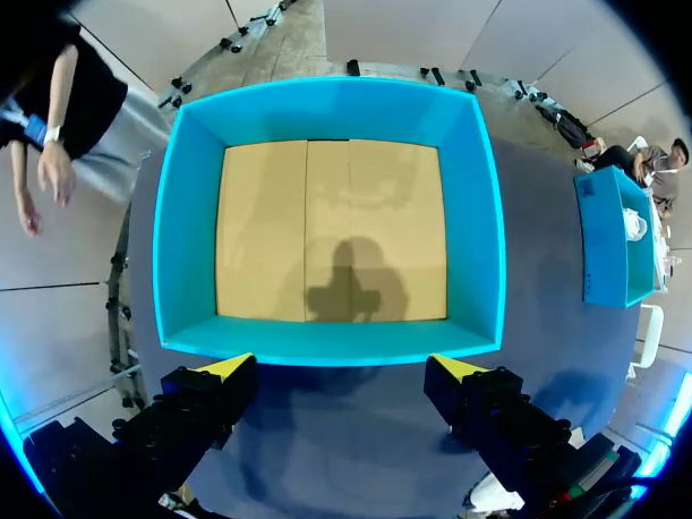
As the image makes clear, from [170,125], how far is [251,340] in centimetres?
165.2

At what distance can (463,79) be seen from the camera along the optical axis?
47.28 inches

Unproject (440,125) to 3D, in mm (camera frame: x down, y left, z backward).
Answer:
(-190, -133, -282)

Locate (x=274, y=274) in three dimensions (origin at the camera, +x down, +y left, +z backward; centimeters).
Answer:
(2.2, 10.3, -33.5)

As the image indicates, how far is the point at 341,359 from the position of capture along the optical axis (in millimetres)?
200

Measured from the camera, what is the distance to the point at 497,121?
1156 millimetres

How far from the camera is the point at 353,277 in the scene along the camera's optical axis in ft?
1.108

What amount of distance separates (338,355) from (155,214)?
0.249 metres

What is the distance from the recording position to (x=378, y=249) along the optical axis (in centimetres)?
34.0

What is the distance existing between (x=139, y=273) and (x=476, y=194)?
0.567 metres

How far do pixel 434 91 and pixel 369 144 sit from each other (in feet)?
0.479

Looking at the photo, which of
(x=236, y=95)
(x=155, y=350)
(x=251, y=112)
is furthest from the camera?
(x=155, y=350)

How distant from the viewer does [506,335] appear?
34.5 centimetres

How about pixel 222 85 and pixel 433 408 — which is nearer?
pixel 433 408

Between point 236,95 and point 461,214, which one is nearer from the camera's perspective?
point 236,95

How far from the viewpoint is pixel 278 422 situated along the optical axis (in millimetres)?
331

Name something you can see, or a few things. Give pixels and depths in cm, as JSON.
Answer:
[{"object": "box", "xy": [323, 342], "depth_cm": 24.5}]

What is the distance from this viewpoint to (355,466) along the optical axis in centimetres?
33.0
